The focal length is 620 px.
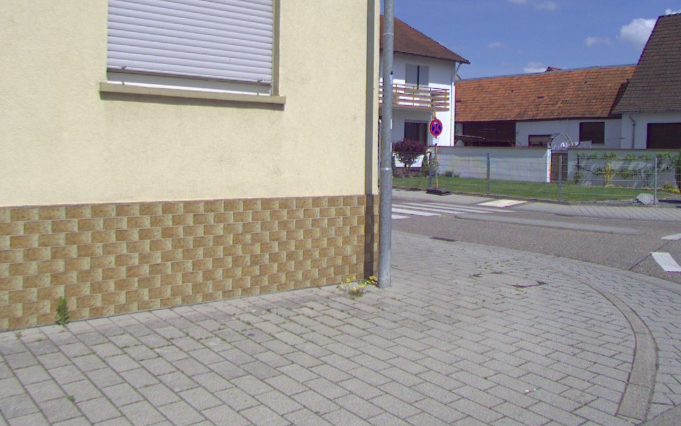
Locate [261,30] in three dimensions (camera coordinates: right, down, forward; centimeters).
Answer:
(-79, -175, 596)

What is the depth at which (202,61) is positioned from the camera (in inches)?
221

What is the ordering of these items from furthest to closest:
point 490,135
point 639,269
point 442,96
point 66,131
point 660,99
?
point 490,135, point 442,96, point 660,99, point 639,269, point 66,131

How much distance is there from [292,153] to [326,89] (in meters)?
0.77

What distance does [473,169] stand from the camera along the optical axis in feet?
100

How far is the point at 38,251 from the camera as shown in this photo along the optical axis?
4755 mm

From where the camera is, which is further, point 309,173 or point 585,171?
point 585,171

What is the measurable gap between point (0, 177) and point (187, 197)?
5.14 feet

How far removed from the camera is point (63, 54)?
4797mm

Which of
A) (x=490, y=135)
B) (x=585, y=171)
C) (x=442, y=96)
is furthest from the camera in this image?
(x=490, y=135)

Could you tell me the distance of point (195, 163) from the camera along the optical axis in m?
5.58

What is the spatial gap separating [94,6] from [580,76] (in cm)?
3496

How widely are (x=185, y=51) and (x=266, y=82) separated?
911 millimetres

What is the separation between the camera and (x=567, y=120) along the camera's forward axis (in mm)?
34218

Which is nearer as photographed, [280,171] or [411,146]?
[280,171]

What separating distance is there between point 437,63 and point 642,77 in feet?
31.9

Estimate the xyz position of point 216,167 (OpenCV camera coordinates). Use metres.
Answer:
(-1.17, -0.41, 5.73)

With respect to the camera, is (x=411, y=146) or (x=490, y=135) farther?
(x=490, y=135)

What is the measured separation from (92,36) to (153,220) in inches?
61.8

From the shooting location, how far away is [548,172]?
2719 centimetres

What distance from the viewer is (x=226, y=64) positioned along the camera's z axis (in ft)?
19.0

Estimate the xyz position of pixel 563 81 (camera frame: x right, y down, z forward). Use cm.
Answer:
(1296, -741, 3614)

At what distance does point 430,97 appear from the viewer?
32378 millimetres
